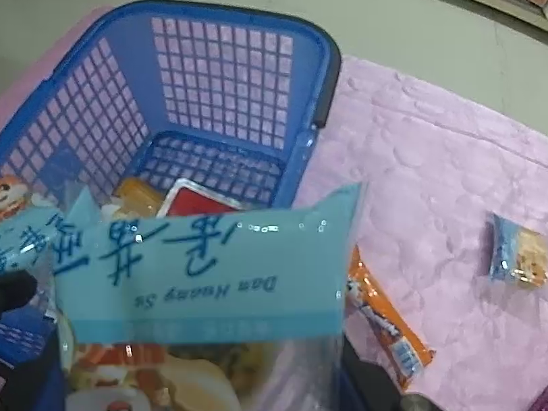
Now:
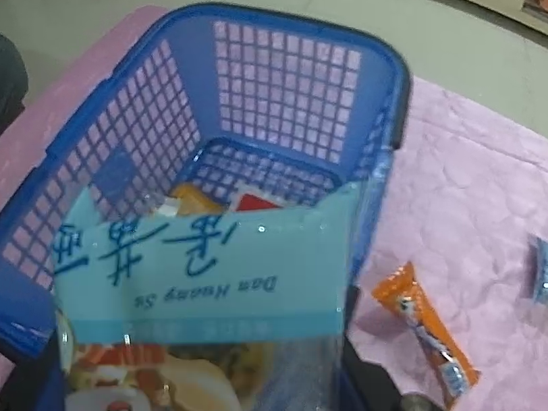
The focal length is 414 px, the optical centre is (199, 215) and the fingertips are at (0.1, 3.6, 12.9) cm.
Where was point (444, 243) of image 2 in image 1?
[395, 225]
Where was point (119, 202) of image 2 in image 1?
[66, 197]
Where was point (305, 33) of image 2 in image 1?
[239, 23]
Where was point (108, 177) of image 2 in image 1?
[54, 173]
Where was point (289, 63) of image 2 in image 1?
[228, 53]
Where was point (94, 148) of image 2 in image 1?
[37, 146]
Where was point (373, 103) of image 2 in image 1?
[305, 86]
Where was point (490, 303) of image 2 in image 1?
[445, 282]
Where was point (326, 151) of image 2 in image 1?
[270, 137]
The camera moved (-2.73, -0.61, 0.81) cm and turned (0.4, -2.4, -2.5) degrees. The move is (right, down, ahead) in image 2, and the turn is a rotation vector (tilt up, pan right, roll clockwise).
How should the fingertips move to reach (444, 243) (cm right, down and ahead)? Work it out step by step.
Match in image 1: (395, 225)
Lens distortion: too large to triangulate
Depth by eye ≈ 28.2 cm
Right of the camera ≈ 19.1 cm
Down from the camera ≈ 2.2 cm
Offset = (right, down, depth) − fingertips = (19.1, 2.2, 28.2) − (0.1, 3.6, 12.9) = (19.0, -1.4, 15.3) cm
Between the fingers? no
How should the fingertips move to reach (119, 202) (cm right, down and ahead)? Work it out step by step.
Match in image 1: (66, 197)
Lens distortion: too large to triangulate
Depth by eye ≈ 29.2 cm
Right of the camera ≈ -5.8 cm
Down from the camera ≈ -0.9 cm
Offset = (right, down, depth) − fingertips = (-5.8, -0.9, 29.2) − (0.1, 3.6, 12.9) = (-5.9, -4.5, 16.3) cm
Between the fingers? no
